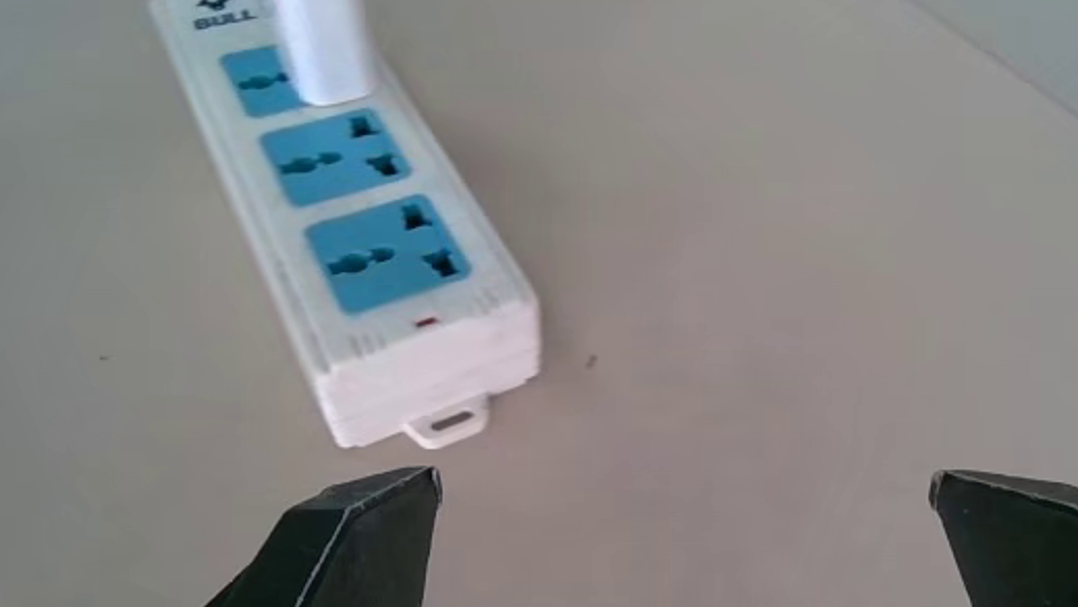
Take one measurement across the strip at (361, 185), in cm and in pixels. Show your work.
True size ≈ 5.7 cm
Endpoints: (248, 234), (442, 151)
Apparent size = √((442 − 248)² + (234 − 151)²) = 211 px
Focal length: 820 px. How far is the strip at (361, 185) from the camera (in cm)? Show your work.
Depth = focal length × true size ÷ apparent size = 820 × 5.7 ÷ 211 = 22.2 cm
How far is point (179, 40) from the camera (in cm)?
24.4
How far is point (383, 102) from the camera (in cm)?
23.9
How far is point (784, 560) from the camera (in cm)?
21.2
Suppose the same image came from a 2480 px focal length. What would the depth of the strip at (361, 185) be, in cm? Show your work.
Depth = focal length × true size ÷ apparent size = 2480 × 5.7 ÷ 211 = 67.0 cm
